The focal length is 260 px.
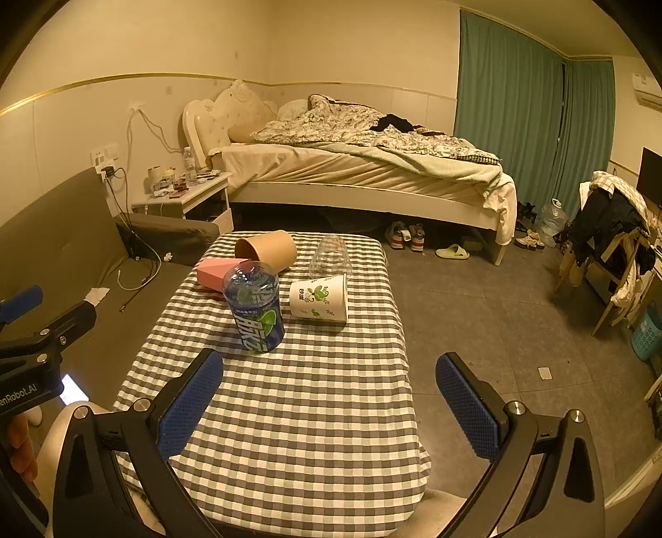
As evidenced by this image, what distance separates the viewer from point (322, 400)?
0.282 m

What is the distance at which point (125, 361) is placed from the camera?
1.619 ft

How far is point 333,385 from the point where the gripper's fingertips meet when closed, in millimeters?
198

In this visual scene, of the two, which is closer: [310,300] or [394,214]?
[310,300]

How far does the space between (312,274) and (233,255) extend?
0.617 feet

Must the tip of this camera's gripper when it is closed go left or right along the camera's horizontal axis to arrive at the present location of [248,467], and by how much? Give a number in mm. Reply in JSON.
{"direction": "left", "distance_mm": 89}

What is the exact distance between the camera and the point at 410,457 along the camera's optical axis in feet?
0.722

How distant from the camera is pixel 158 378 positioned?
0.911 feet

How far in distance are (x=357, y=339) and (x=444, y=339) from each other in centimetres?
82.3

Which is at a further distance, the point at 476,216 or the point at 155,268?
the point at 476,216

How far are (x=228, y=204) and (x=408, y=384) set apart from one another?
147.9cm

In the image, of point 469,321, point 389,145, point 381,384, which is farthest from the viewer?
point 389,145

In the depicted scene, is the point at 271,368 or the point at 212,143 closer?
the point at 271,368

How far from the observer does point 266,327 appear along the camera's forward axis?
12.17 inches

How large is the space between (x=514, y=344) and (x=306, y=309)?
3.744 ft

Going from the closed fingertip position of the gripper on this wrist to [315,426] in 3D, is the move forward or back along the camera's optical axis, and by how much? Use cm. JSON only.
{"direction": "forward", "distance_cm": 12.6}

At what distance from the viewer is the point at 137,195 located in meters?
1.042

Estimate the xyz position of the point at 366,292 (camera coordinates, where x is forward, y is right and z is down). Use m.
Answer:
(0.449, 0.063, 0.027)

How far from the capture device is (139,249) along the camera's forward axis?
0.870m

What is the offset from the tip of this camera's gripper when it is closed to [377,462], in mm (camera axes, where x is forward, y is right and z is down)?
(88, 49, 162)

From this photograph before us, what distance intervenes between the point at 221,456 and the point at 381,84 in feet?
10.142

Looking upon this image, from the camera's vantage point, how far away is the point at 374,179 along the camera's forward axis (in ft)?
4.449

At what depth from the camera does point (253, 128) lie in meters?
1.543

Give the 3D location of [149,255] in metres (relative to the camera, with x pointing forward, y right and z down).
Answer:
(0.870, -0.762, -0.092)

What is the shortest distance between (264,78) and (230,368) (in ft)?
9.891

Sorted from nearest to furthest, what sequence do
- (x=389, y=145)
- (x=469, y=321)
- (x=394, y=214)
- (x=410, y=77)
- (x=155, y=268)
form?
(x=155, y=268) → (x=469, y=321) → (x=389, y=145) → (x=394, y=214) → (x=410, y=77)

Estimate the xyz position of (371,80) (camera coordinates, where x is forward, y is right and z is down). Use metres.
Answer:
(2.145, 0.448, -2.147)
